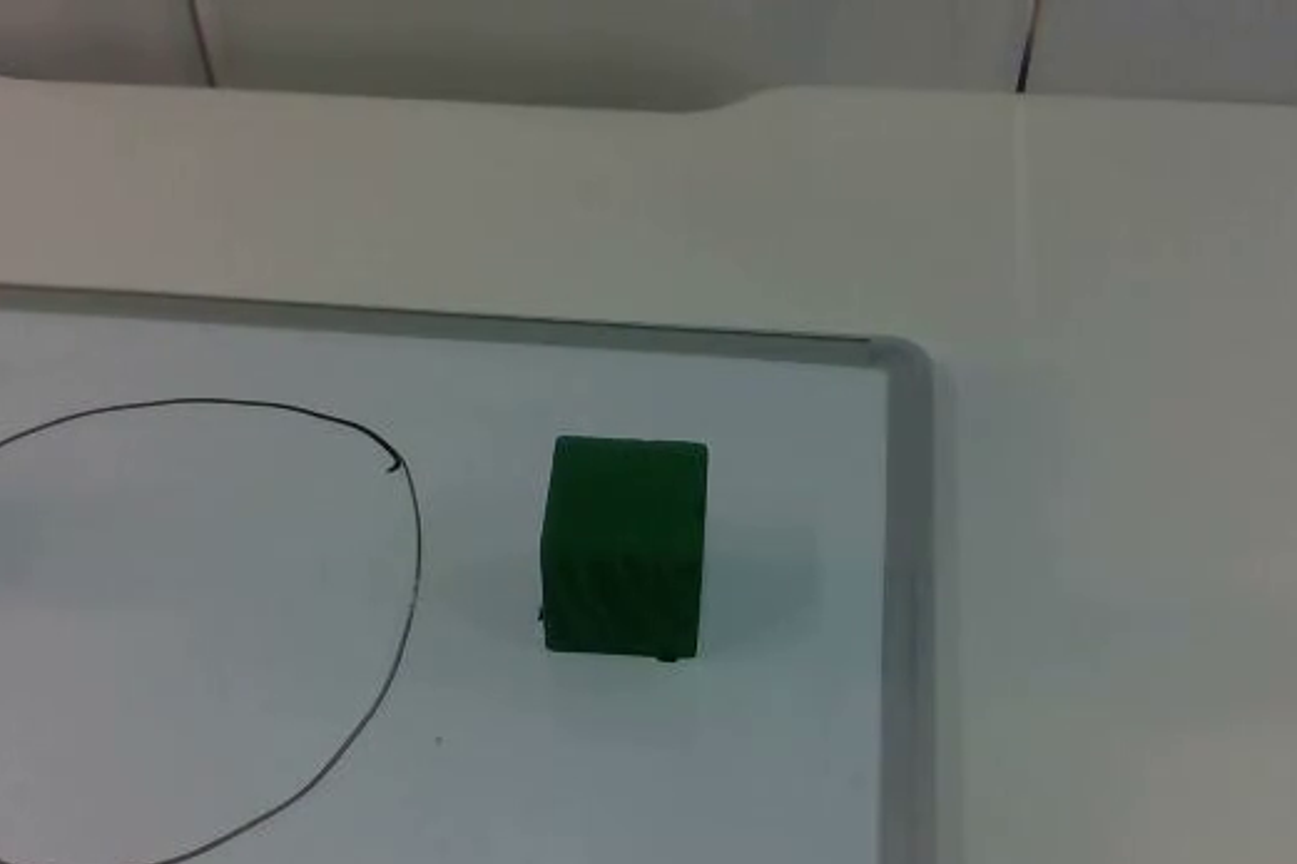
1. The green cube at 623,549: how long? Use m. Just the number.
0.067
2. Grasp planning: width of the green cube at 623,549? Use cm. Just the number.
4.8
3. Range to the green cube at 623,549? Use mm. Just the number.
447
